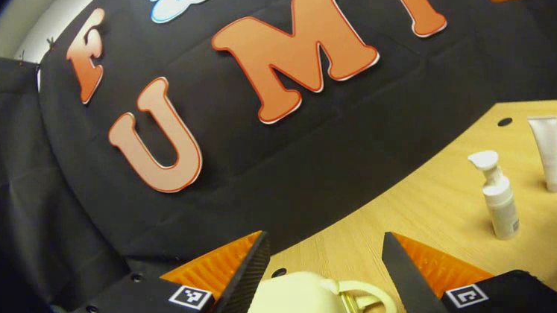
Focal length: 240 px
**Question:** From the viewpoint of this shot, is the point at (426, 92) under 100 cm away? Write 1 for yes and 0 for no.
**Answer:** 1

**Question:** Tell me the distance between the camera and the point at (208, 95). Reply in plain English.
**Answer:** 65.5 cm.

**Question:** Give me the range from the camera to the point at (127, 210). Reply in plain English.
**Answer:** 74.0 cm, roughly.

